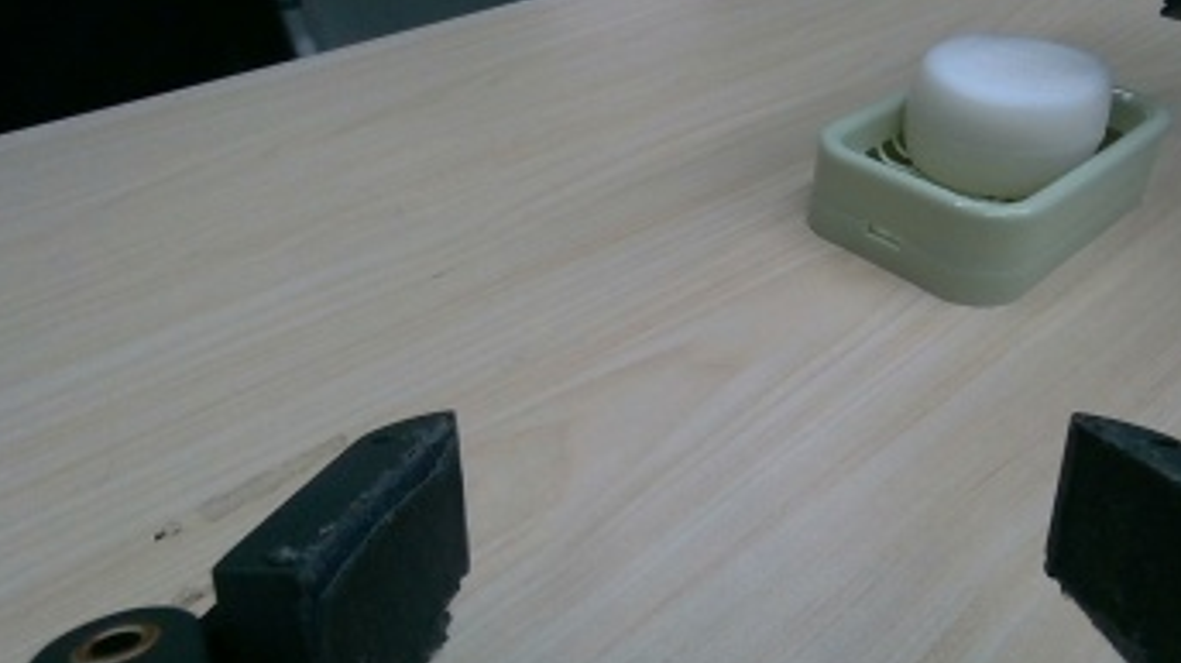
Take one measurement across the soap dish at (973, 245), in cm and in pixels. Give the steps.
Actual size ≈ 12.5 cm
Edges: (811, 205), (1140, 194)
Size in pixels = √((1140 - 811)² + (205 - 194)²) = 329 px
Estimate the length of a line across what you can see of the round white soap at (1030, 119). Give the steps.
Actual size ≈ 6.5 cm
Edges: (906, 104), (1103, 129)
Size in pixels = √((1103 - 906)² + (129 - 104)²) = 199 px
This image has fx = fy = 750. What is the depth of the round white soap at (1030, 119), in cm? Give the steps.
Distance = focal length · actual size / size in pixels = 750 · 6.5 / 199 = 24.5 cm
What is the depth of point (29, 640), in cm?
17.2
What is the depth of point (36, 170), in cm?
32.9
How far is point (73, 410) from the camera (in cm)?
22.4
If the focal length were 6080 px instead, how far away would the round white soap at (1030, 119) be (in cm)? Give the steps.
Distance = focal length · actual size / size in pixels = 6080 · 6.5 / 199 = 198.6 cm
